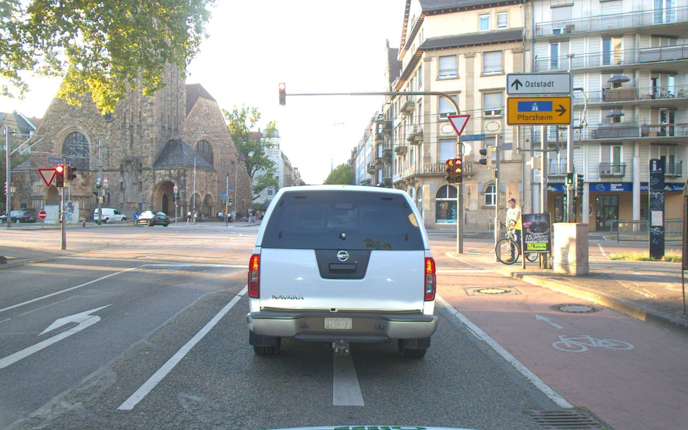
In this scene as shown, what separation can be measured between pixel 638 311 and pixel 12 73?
26.0 meters

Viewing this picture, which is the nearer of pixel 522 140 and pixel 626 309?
pixel 626 309

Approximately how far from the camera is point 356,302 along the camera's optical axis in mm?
5233

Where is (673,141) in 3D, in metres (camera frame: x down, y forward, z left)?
(-5.42, 46.68, -26.10)

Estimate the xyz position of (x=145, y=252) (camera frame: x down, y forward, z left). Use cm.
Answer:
(142, 2094, 739)

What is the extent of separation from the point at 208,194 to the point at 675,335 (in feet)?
249

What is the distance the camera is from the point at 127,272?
45.6 ft

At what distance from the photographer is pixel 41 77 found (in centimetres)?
2585

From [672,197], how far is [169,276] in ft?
154

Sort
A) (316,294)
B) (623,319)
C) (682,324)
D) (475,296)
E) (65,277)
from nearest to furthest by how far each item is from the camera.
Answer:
(316,294) < (682,324) < (623,319) < (475,296) < (65,277)

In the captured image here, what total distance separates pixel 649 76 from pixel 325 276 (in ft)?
161

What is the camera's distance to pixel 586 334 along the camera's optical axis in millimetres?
7131

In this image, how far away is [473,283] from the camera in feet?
38.8

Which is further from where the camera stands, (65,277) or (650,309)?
(65,277)

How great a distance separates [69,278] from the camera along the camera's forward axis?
513 inches

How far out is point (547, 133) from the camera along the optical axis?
159 feet

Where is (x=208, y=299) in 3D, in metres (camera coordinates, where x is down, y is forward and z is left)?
(1.40, 9.62, 2.34)

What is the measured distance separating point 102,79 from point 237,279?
17.4 metres

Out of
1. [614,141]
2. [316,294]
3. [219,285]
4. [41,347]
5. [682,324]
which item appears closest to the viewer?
[316,294]

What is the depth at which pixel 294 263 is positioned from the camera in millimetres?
5217

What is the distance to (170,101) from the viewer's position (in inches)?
3149

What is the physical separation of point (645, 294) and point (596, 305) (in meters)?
0.83

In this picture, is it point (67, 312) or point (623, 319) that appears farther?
point (67, 312)
